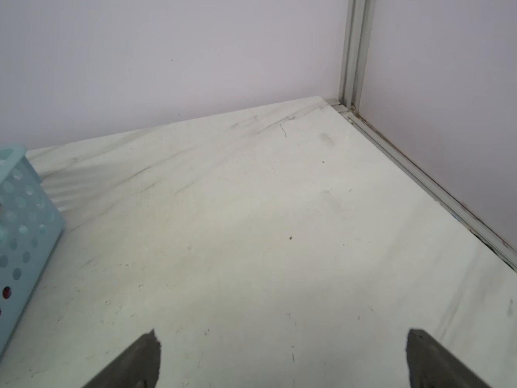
Operator: Where does the blue basket at (11, 253) sit laterally compared with the fingertips?
Robot: left: 20.4 cm
Operator: how far do the fingers have to go forward to get to the blue basket at (11, 253)
Robot: around 9.3 cm
